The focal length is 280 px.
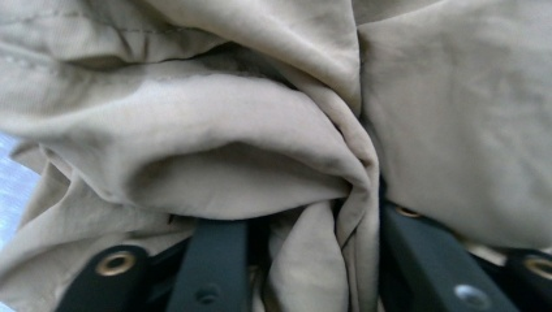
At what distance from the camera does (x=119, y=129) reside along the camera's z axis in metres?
0.062

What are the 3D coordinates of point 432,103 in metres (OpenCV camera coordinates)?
(0.040, -0.013, 0.071)

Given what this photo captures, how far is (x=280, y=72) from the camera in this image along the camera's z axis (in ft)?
0.237

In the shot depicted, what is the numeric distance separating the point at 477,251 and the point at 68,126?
9.8cm

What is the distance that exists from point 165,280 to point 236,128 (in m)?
0.038

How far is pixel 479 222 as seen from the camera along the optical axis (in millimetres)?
66

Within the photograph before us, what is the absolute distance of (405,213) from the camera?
0.239ft

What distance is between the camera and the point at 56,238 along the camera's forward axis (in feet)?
0.252

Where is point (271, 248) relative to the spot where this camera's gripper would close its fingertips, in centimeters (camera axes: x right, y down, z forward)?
(-1.0, 1.8, -3.8)

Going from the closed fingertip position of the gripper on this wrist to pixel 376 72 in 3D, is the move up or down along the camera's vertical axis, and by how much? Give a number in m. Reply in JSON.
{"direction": "up", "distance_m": 0.030}

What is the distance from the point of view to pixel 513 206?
0.203ft

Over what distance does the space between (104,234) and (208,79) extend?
0.055m

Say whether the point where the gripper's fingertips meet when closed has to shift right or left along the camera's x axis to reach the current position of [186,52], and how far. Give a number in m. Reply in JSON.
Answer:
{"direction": "left", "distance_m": 0.031}

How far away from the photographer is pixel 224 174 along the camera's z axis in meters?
0.070

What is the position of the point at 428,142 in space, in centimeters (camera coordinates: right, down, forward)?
(3.9, -0.3, 7.2)

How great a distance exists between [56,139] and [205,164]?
0.034 meters

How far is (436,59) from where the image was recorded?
0.070 metres

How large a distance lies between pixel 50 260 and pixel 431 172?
0.351ft

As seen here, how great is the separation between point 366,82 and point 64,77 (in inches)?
3.02

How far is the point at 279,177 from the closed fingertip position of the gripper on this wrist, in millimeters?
42

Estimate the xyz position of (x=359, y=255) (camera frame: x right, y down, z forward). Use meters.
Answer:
(0.021, 0.025, 0.070)

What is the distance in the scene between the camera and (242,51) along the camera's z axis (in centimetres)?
7.4
